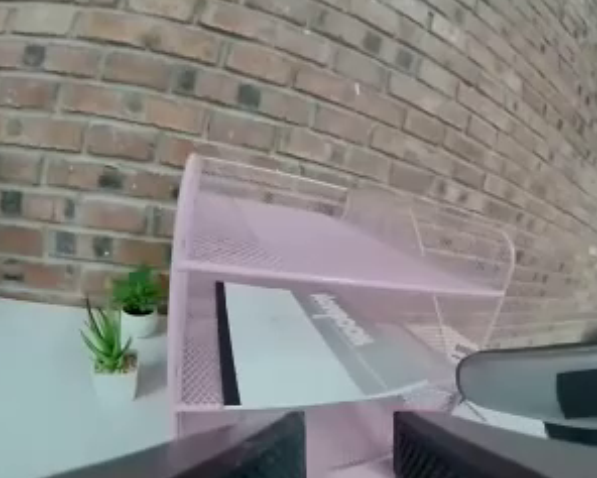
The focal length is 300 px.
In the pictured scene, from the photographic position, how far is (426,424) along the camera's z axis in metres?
0.072

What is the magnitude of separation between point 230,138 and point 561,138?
1008 mm

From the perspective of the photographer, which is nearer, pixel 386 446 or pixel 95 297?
pixel 386 446

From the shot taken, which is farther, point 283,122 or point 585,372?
point 283,122

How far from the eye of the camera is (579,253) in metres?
0.977

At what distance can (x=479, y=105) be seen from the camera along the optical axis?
2.065 feet

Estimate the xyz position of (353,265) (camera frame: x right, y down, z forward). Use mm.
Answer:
(34, 16, 186)

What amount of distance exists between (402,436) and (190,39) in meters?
0.560

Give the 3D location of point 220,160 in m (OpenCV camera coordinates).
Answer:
(-0.130, -0.131, 0.503)

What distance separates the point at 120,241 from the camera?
0.483 m

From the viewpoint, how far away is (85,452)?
232mm

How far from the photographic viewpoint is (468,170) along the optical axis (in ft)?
2.190

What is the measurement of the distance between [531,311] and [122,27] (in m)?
1.414

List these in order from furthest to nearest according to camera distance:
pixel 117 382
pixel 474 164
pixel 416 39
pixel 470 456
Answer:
pixel 474 164 → pixel 416 39 → pixel 117 382 → pixel 470 456

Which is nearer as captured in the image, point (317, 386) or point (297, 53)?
point (317, 386)

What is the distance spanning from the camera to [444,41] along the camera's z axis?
560 mm

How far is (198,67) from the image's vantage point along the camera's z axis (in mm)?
453

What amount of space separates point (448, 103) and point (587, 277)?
124.8 cm

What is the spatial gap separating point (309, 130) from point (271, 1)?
0.767 ft

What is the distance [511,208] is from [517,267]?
22.0cm

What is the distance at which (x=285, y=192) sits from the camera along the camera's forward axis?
0.549 metres

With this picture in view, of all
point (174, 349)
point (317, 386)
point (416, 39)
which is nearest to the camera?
point (174, 349)

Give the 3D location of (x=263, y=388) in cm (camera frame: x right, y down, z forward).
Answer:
(-2.2, 8.6, 16.4)
